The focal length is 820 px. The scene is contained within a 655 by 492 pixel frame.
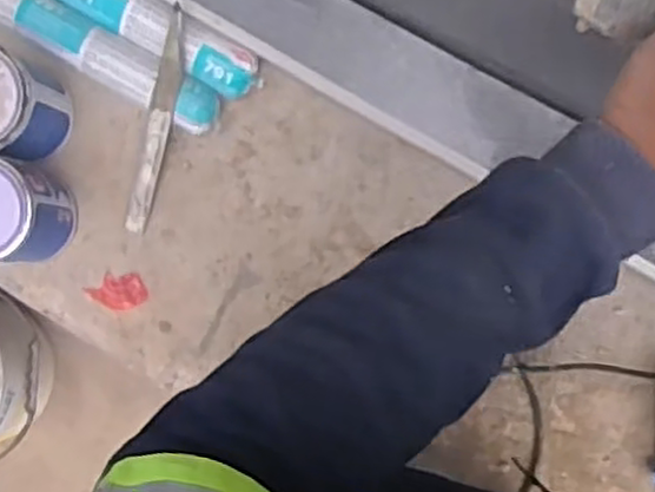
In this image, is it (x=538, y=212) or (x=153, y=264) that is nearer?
(x=538, y=212)

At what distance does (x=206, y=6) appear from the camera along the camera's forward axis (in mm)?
851

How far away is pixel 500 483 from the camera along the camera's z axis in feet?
2.79

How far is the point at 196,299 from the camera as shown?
0.87 m

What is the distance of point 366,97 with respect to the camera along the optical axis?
2.753 ft

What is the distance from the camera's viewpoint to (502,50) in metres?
0.81

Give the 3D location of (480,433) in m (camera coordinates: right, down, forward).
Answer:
(0.157, 0.196, 0.861)

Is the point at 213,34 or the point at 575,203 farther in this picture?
the point at 213,34

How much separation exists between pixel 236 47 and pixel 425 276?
0.54 meters

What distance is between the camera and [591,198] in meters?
0.37

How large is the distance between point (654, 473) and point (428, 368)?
57.2 centimetres

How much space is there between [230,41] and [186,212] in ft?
0.58

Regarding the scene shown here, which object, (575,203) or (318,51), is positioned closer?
(575,203)

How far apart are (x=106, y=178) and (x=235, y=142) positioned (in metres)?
0.15

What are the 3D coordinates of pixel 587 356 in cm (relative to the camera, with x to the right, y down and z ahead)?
(25.5, 11.2, 84.1)

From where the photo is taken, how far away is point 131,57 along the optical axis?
0.85 meters

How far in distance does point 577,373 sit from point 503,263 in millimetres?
529

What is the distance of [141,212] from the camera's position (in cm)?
88.3

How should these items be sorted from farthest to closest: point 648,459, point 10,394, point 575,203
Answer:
1. point 10,394
2. point 648,459
3. point 575,203

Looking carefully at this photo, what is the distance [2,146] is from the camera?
78.0 cm

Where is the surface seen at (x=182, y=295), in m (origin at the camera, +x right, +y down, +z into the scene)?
(-0.157, 0.053, 0.872)

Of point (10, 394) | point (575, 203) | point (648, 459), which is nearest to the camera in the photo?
point (575, 203)

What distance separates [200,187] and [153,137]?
7.1 cm
